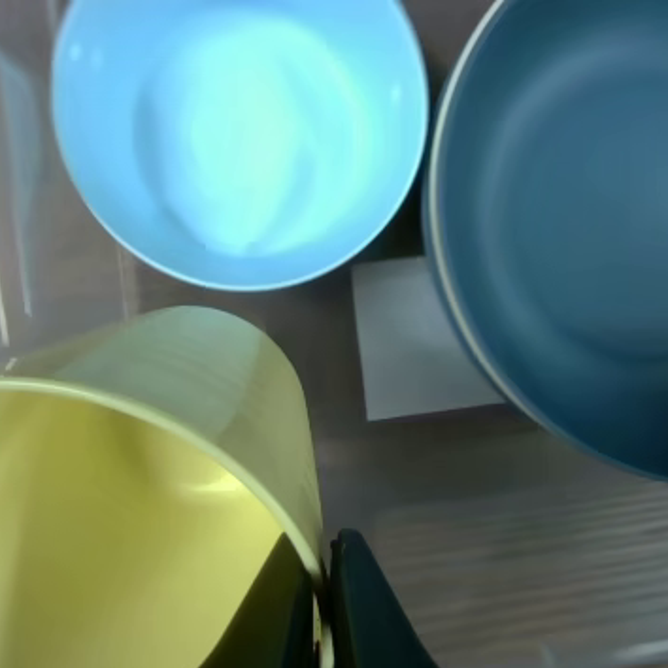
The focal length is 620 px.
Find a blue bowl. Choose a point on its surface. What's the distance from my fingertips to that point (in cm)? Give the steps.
Where the fingertips would meet: at (321, 558), depth ≈ 9.5 cm
Blue bowl: at (240, 104), depth ≈ 23.7 cm
Ahead = object depth - fingertip depth = 23.7 - 9.5 = 14.2 cm
Right of the fingertips ≈ -3.3 cm
Down from the fingertips ≈ -12.6 cm
Straight-line distance = sqrt(ahead^2 + right^2 + down^2) = sqrt(14.2^2 + (-3.3)^2 + (-12.6)^2) = 19.3 cm
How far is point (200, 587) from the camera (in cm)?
14.3
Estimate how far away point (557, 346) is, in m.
0.25
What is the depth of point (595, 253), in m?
0.26
